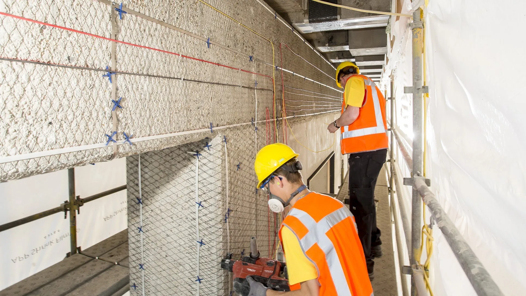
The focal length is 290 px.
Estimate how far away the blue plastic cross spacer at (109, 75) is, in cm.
133.4
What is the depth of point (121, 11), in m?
1.38
